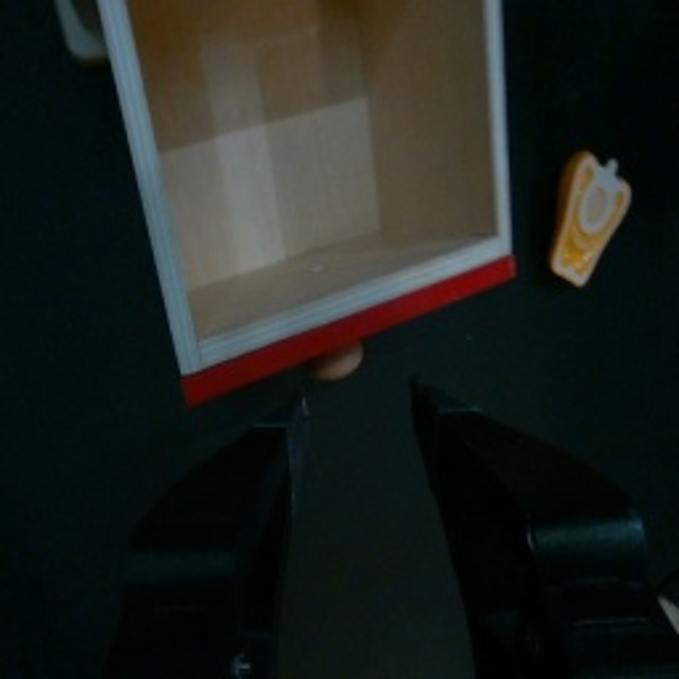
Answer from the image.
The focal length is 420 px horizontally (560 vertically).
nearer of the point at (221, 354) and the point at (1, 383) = point at (221, 354)
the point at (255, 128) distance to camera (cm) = 20.3
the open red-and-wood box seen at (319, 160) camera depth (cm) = 21.4
